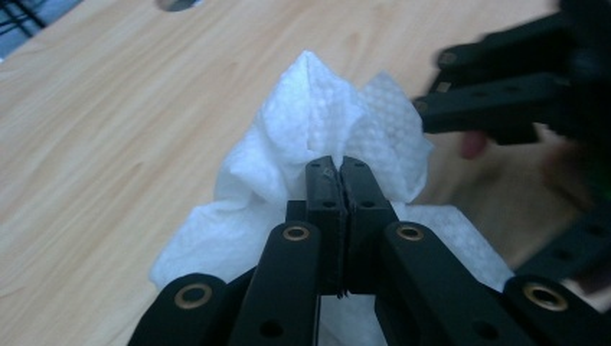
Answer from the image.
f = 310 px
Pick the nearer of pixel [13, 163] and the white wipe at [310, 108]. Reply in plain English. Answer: Of pixel [13, 163] and the white wipe at [310, 108], the camera is closer to the white wipe at [310, 108].
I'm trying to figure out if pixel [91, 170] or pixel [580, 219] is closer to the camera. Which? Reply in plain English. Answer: In this photo, of pixel [91, 170] and pixel [580, 219], the one closer to the camera is pixel [580, 219].
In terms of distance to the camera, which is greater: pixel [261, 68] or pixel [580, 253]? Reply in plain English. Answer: Of pixel [261, 68] and pixel [580, 253], the one farther from the camera is pixel [261, 68].
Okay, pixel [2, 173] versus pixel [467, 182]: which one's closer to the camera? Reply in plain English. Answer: Of pixel [2, 173] and pixel [467, 182], the lower depth value goes to pixel [467, 182].
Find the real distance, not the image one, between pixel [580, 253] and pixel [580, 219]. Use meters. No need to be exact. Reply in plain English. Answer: Measured point to point, pixel [580, 253] and pixel [580, 219] are 0.01 m apart.
